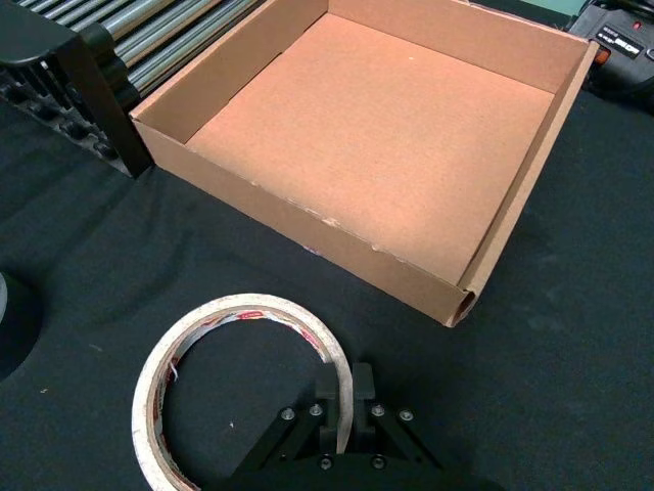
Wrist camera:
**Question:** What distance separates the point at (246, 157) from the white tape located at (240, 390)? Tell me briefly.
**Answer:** approx 5.5 inches

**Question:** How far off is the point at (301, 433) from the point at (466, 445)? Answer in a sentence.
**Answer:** The distance is about 2.9 inches.

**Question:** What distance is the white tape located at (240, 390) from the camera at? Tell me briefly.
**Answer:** Around 7.1 inches.

